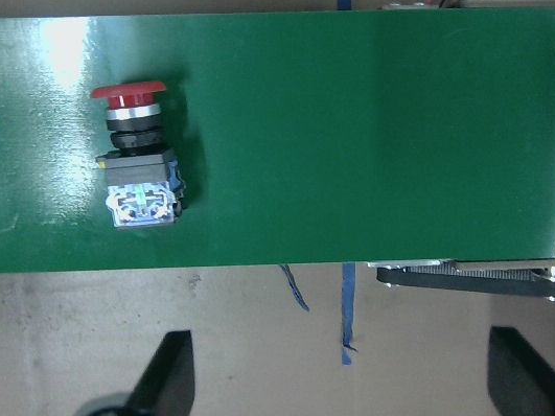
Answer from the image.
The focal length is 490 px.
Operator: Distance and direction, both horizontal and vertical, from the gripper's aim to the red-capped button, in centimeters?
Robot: That's 11 cm to the left and 8 cm up.
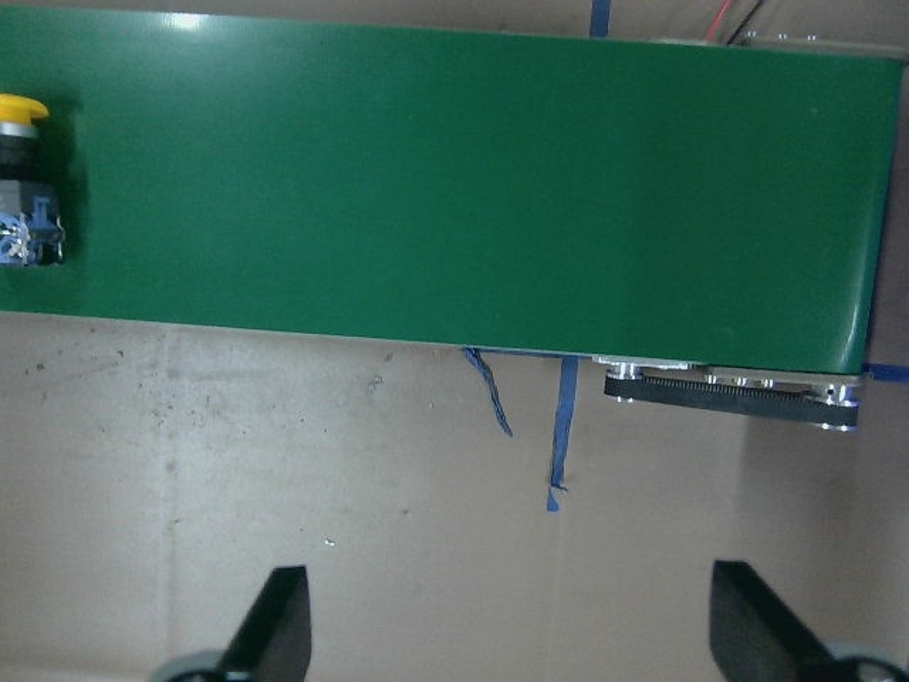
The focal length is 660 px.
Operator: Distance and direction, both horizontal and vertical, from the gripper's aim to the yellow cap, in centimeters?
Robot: That's 22 cm to the left and 15 cm up.
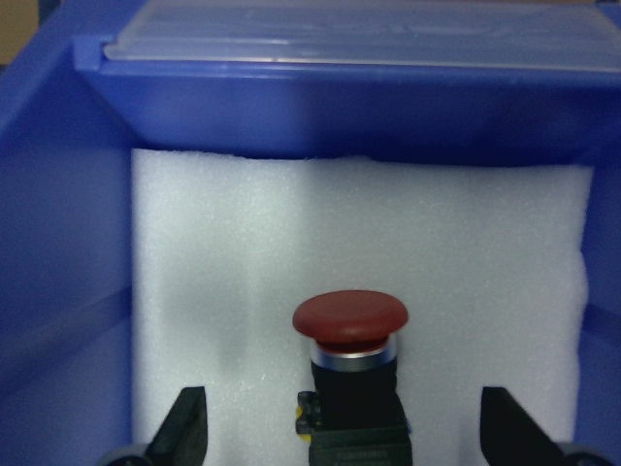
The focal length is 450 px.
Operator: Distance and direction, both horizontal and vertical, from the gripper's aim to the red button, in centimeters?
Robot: That's 0 cm to the right and 3 cm up.
